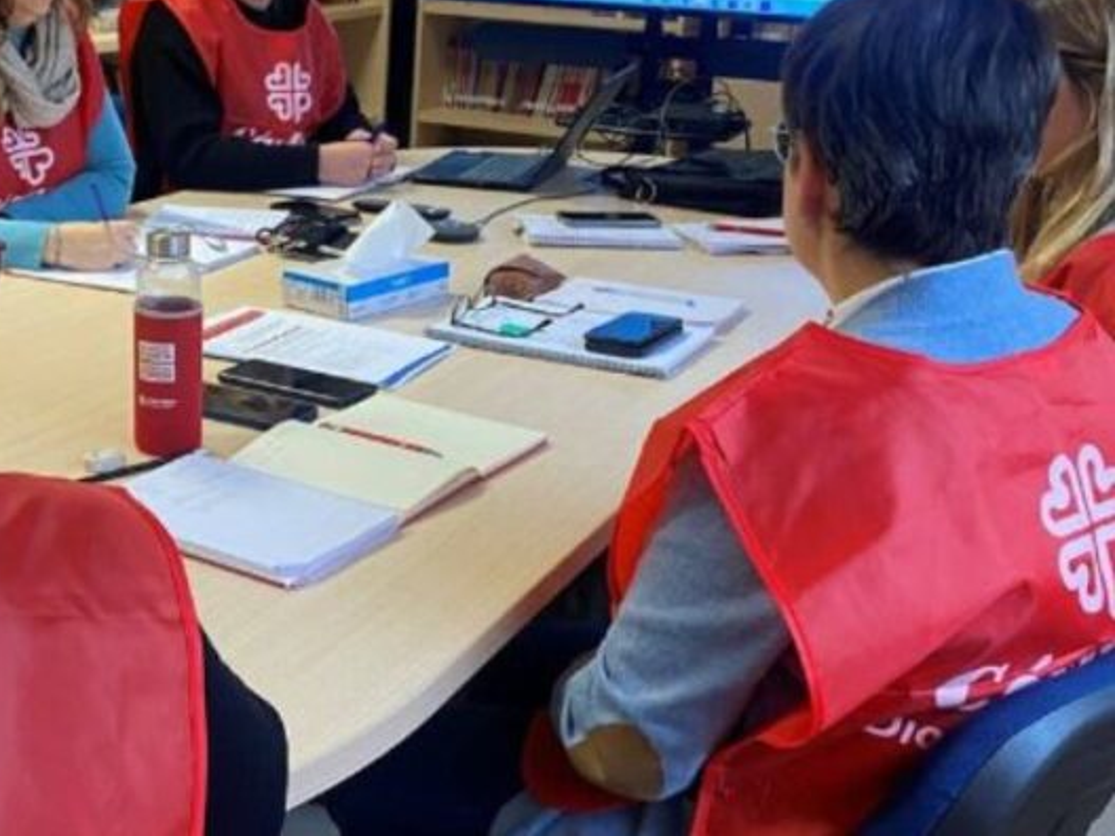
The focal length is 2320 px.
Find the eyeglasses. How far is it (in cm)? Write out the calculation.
Position in the image: (505, 315)
Edges: (450, 313), (581, 309)
Size in pixels = √((581 − 450)² + (313 − 309)²) = 131 px
True size ≈ 14.6 cm
Distance from the camera = focal length × true size / size in pixels = 2320 × 14.6 / 131 = 258.6 cm
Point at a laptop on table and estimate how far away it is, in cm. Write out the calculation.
Position in the image: (526, 161)
Edges: (412, 180), (638, 70)
Size in pixels = √((638 − 412)² + (180 − 70)²) = 251 px
True size ≈ 36.9 cm
Distance from the camera = focal length × true size / size in pixels = 2320 × 36.9 / 251 = 341.1 cm
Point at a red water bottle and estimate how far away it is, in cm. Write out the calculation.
Position in the image: (167, 347)
Edges: (167, 229), (167, 454)
Size in pixels = 454 − 229 = 225 px
True size ≈ 20.9 cm
Distance from the camera = focal length × true size / size in pixels = 2320 × 20.9 / 225 = 215.5 cm
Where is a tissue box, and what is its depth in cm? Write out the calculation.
Position in the image: (364, 288)
Edges: (281, 292), (448, 281)
Size in pixels = √((448 − 281)² + (292 − 281)²) = 167 px
True size ≈ 18.9 cm
Distance from the camera = focal length × true size / size in pixels = 2320 × 18.9 / 167 = 262.6 cm
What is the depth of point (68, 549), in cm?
155.1
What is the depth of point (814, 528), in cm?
173.2
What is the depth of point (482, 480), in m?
2.14
